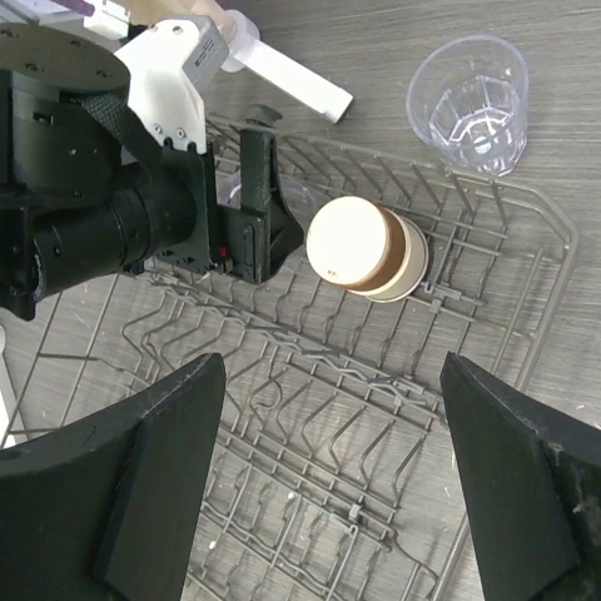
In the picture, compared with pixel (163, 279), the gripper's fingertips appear lower.
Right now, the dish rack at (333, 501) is 0.322 m from the gripper tips.
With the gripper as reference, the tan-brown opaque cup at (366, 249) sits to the right.
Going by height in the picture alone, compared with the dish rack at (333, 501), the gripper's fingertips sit higher.
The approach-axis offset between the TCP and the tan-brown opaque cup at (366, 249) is 0.171 m.
